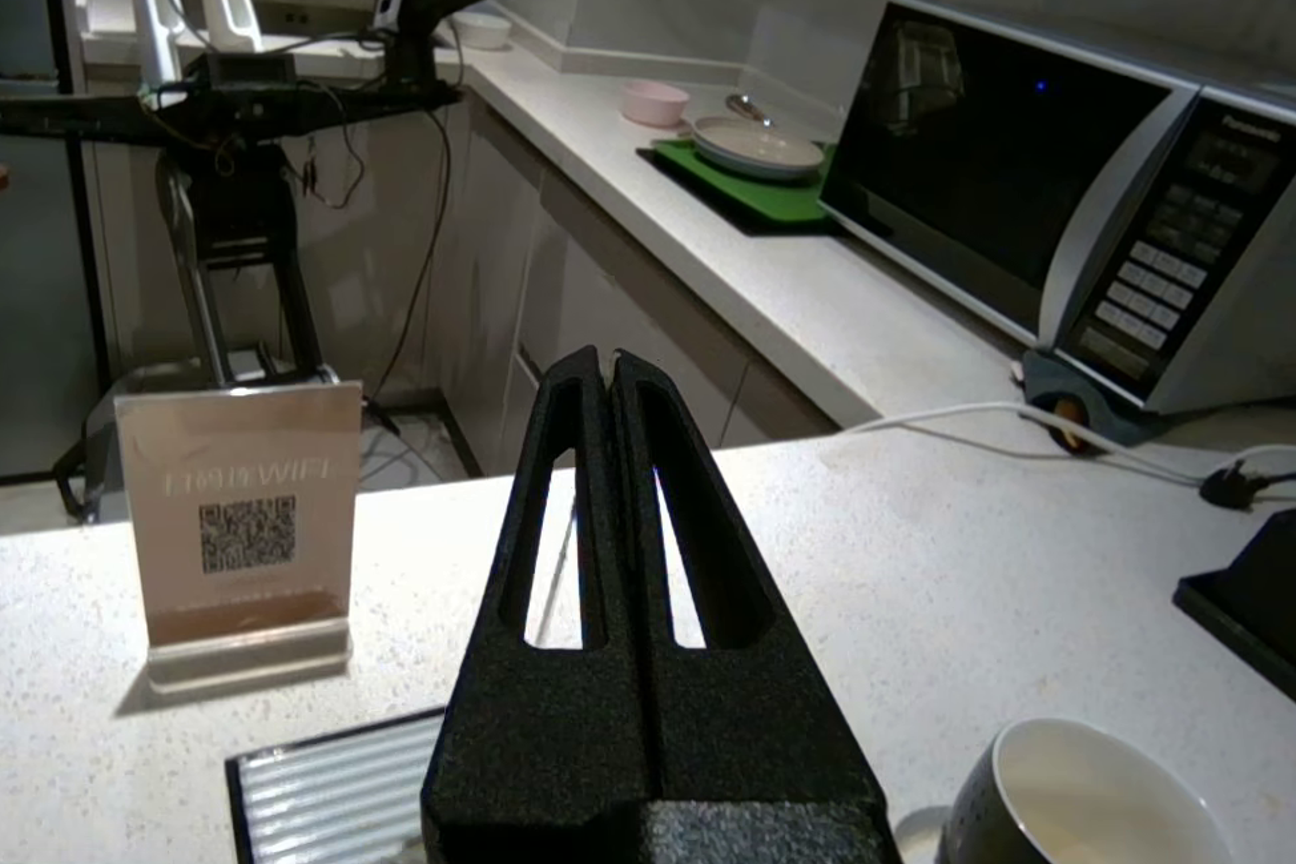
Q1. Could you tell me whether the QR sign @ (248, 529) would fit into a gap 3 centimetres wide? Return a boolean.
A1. false

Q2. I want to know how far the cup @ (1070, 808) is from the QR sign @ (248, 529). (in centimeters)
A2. Estimated: 38 centimetres.

